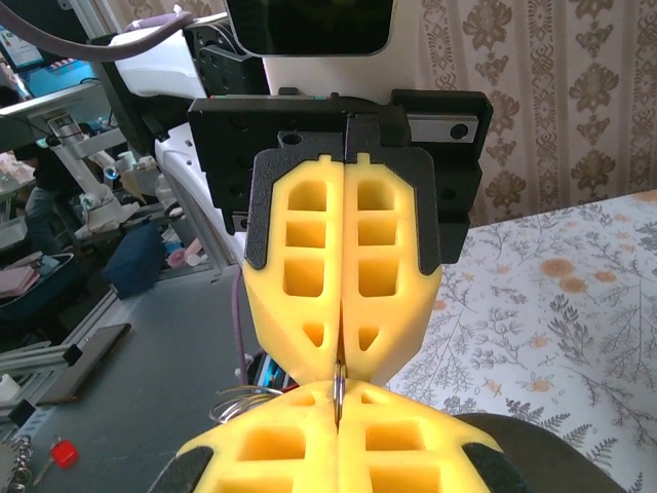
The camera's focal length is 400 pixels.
Camera-wise, point 365,387 or point 622,97, which is closer? Return JSON.
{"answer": "point 365,387"}
Work out whether point 2,276 or point 642,120 is the more distant one. Return JSON.
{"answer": "point 2,276"}
I need to know which of point 130,298 and point 50,248 is farther from the camera. Return JSON.
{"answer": "point 50,248"}
Using depth, how far is point 622,97 from point 642,120? Measure in mm. Roughly is fine. Return JSON.
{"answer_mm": 54}
Point 80,95: more than 490mm from the lens or not? Return JSON.
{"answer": true}
Based on this photo, what's the distance between point 50,248 and point 365,387? Measure in mm. Roughly is fine. Return JSON.
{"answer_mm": 1522}
Let me check the distance from point 130,298 to point 2,276. Measure in mm. Roughly is fine. Return JSON.
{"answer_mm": 712}
